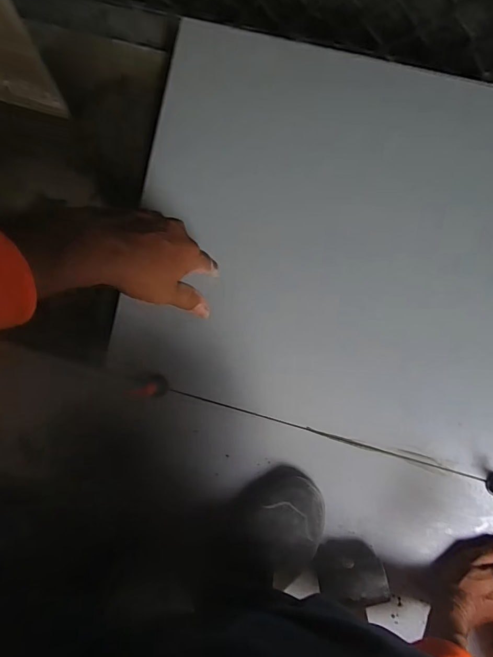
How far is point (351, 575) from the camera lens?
46.4 cm

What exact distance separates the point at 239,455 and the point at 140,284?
30.5 centimetres

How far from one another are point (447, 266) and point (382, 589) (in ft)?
1.384

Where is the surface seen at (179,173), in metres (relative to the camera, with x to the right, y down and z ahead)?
(-0.088, -0.202, 0.563)

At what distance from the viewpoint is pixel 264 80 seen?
0.548 m

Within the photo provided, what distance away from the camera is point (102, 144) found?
2.076 feet

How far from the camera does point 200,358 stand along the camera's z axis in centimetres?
57.0

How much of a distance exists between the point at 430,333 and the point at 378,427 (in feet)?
0.466

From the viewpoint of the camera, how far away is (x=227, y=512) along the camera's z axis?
52.6 centimetres

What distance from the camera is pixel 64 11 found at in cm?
70.4

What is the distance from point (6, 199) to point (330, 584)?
731mm

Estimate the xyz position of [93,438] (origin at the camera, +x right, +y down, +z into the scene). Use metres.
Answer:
(-0.196, 0.147, 0.504)

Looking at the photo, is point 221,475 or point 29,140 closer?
point 221,475

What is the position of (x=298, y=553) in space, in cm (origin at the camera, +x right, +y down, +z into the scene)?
(7.5, 32.8, 52.3)

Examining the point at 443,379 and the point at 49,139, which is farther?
the point at 49,139

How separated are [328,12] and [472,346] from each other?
50.1cm

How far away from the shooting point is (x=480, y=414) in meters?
0.493

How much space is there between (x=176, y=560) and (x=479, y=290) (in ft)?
1.740

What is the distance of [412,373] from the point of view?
0.505 meters

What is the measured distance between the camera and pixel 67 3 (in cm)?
70.0

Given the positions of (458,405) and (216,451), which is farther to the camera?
(216,451)
